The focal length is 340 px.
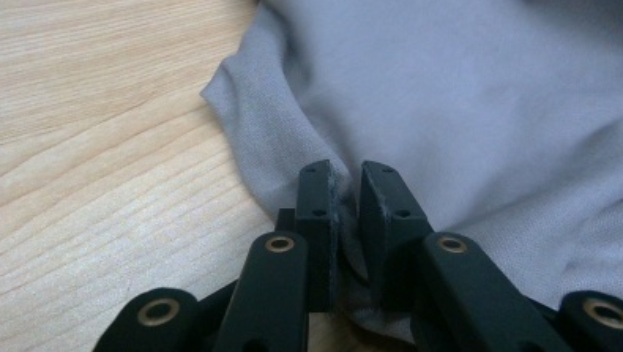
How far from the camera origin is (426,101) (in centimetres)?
14.0

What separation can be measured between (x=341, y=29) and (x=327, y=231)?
108mm

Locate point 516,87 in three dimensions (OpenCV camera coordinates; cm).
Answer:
(9.2, -3.9, 15.2)

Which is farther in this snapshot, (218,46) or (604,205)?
(218,46)

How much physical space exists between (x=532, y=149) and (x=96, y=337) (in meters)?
0.15

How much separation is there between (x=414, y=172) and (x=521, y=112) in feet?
0.21

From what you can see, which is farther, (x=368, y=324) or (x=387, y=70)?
(x=387, y=70)

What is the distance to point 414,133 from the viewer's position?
12.7 centimetres

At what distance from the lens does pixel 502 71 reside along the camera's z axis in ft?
0.52

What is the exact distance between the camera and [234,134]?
0.11 meters

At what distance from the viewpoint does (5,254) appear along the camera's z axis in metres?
0.10

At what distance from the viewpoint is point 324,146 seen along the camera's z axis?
0.345 feet

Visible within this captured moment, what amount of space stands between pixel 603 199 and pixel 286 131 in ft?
0.33

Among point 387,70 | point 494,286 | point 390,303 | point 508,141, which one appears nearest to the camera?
point 494,286

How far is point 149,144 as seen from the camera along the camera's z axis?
0.417ft

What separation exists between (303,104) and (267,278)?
0.265 feet

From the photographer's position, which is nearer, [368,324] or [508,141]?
[368,324]

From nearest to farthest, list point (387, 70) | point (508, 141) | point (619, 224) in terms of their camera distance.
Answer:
point (619, 224) → point (508, 141) → point (387, 70)

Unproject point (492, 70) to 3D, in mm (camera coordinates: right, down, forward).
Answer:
(84, -49, 158)

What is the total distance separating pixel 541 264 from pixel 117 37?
0.615 ft

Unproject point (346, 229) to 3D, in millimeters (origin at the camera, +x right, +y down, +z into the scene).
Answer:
(10, 15, 98)

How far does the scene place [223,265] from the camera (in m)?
0.10

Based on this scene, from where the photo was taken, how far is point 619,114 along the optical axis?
0.458ft
